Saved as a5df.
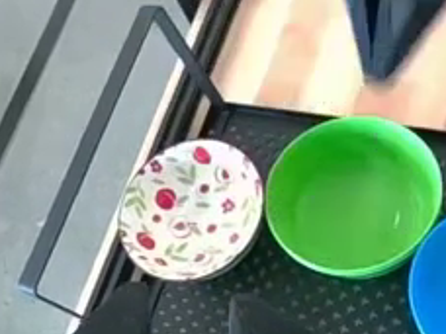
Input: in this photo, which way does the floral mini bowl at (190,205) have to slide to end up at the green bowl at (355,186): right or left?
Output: right
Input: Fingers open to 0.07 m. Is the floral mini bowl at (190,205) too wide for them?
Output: Yes.
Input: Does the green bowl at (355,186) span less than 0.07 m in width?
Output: No.
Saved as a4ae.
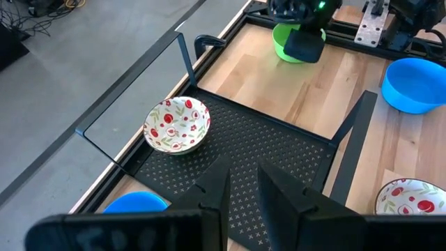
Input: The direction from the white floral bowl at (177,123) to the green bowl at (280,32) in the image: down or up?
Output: up
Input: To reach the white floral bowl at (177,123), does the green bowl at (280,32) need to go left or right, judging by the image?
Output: left
